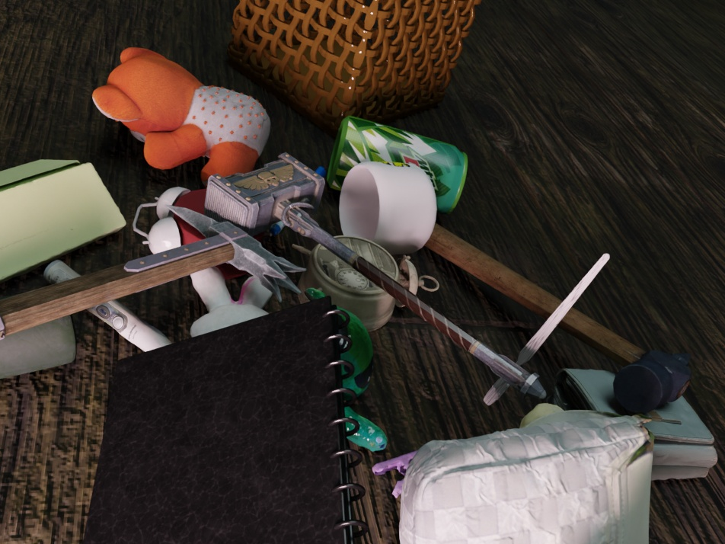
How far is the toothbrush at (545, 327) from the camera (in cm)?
55.7
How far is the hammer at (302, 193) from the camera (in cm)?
57.7
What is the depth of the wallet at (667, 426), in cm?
61.3
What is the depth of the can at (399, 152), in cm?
78.9
